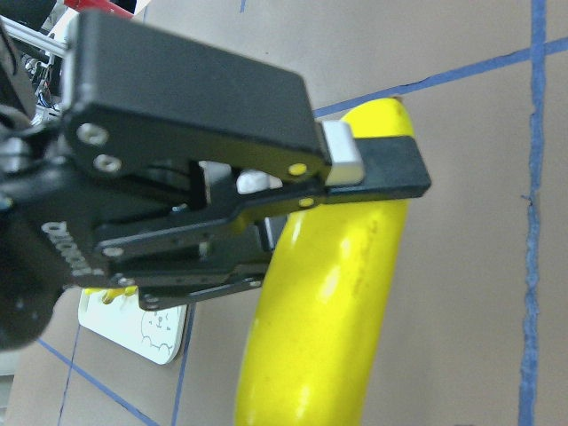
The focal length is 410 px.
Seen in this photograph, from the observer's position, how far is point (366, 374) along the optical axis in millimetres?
139

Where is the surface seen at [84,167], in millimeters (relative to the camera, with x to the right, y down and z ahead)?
(-55, -12, 112)

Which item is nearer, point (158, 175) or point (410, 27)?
point (158, 175)

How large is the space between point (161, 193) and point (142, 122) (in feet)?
0.121

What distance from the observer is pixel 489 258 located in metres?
0.292

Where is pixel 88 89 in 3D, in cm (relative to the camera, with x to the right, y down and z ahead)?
(-4.7, -2.9, 9.7)

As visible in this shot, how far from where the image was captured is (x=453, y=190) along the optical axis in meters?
0.322

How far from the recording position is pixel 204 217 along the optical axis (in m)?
0.138

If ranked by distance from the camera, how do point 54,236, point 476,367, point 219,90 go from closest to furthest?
point 219,90
point 54,236
point 476,367

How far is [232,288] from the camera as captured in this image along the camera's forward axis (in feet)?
0.656

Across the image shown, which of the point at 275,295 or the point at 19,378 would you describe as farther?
the point at 19,378

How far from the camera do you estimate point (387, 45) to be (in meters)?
0.401

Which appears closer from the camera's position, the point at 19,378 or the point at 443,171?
the point at 443,171

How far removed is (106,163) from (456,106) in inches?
11.82

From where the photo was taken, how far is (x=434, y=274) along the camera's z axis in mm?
319

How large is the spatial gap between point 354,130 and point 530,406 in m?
0.221

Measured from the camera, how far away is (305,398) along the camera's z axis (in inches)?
5.15

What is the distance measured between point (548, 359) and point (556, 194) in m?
0.106

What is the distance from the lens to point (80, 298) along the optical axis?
0.815 meters

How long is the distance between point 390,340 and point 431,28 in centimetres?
27.5

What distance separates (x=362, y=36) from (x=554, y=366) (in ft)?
1.116

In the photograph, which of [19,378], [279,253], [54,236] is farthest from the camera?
[19,378]

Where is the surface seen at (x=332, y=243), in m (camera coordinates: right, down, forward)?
(0.017, 0.011, 0.147)
